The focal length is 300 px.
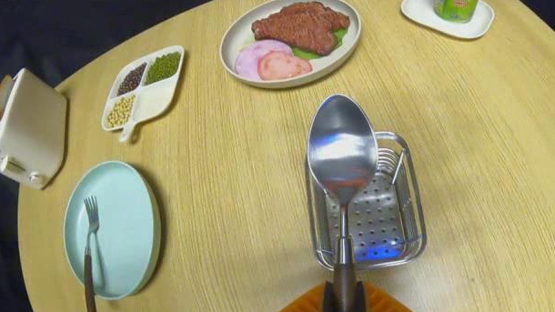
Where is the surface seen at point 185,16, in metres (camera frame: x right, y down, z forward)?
(-0.227, -0.354, 0.586)

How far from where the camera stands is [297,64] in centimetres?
37.9

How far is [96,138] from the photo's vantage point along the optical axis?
47.8 cm

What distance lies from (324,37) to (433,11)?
201 millimetres

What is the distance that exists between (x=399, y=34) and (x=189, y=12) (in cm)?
47.4

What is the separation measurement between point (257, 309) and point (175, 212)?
0.549 ft

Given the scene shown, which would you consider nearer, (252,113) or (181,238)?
(181,238)

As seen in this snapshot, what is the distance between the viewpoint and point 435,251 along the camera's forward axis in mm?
246

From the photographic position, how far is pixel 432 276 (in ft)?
0.78

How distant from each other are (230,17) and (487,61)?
457mm

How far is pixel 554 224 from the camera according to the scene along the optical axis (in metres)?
0.21

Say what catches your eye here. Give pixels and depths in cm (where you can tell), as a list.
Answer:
- fork (90,254)
- white toaster (26,129)
- metal spoon (342,149): 17.4 cm
- wire cutlery holder (412,213)
- pale blue plate (124,226): 36.5 cm

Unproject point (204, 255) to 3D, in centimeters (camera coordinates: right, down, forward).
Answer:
(-8.9, 12.7, 32.0)

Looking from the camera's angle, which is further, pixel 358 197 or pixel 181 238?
pixel 181 238

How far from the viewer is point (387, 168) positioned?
0.28m

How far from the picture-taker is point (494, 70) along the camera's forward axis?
1.010 feet

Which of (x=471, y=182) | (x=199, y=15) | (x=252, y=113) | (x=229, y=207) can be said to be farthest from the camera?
(x=199, y=15)

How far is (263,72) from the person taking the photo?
386mm
